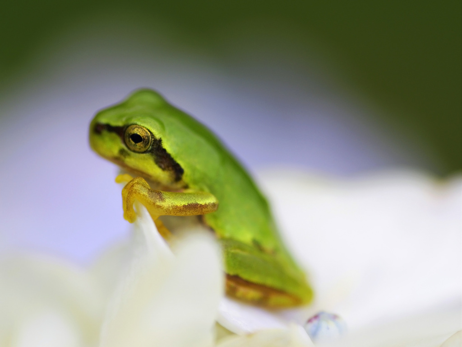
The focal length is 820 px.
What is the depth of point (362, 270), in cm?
8.5
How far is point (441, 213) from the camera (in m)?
0.09
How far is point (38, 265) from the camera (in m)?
0.08
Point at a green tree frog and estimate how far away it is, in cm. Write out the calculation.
Location: (200, 191)
Edge pixels: (113, 106), (306, 302)
Size in the image = √((306 − 113)² + (302 − 106)²) = 275 px
Actual size ≈ 2.7 cm
Depth = focal length × actual size / size in the image = 820 × 2.7 / 275 = 8.1 cm
